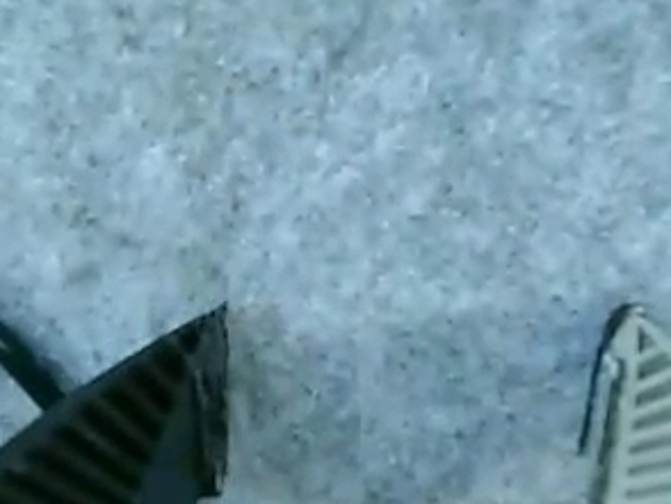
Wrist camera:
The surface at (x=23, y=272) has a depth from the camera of 12 cm.
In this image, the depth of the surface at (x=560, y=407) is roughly 13 cm.
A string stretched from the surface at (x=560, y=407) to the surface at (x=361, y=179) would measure 4 cm.
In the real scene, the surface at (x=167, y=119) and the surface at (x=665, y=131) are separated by 5 cm, point to point.
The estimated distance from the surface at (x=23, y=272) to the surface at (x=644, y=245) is 7 cm.
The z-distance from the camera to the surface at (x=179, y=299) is 13 cm.
